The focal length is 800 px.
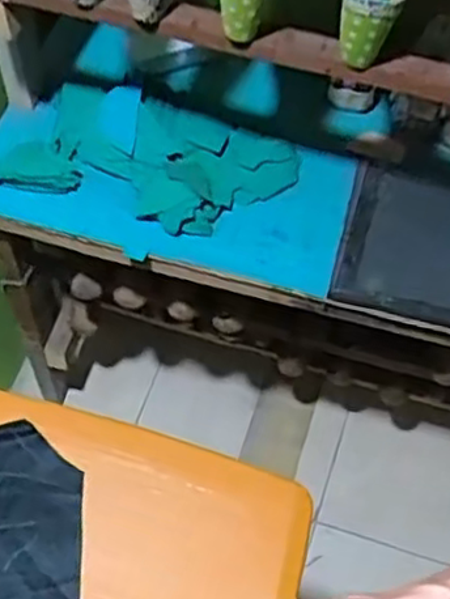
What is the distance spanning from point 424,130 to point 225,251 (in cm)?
35.4

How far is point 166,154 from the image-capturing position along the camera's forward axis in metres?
1.115

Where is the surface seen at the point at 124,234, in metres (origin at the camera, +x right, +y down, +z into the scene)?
(-0.134, -0.084, 1.090)

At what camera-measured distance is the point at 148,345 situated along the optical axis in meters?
1.660

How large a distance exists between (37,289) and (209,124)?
41.0 centimetres

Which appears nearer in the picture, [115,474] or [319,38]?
[115,474]

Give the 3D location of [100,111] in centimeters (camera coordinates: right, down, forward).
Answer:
(-17.1, -25.2, 113.3)

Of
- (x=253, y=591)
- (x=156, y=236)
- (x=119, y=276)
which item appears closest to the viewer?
(x=253, y=591)

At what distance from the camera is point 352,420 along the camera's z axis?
65.33 inches

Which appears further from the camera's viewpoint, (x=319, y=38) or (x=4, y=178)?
(x=4, y=178)

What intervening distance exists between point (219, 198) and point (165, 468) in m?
0.452

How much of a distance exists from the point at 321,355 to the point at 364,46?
586mm

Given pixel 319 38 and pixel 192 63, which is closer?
pixel 319 38

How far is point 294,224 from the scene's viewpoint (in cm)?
111.3

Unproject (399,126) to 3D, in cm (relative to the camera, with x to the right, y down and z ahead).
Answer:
(25.3, -24.7, 120.4)

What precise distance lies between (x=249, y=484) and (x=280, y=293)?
14.43 inches

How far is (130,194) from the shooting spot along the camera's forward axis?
1.107 metres

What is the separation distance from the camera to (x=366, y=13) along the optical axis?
2.709ft

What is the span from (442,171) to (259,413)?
2.264 feet

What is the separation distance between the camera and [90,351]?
1653 mm

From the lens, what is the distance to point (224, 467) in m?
0.784

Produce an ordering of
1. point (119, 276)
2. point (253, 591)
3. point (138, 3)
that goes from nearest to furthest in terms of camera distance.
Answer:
point (253, 591), point (138, 3), point (119, 276)

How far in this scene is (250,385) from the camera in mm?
1667
